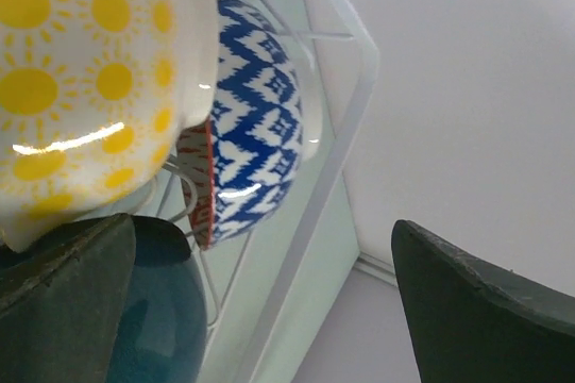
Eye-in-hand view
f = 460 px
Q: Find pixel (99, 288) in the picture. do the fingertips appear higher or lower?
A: Higher.
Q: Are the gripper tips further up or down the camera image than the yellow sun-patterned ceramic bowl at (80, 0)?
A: Down.
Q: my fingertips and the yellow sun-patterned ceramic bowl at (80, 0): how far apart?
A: 8.8 centimeters.
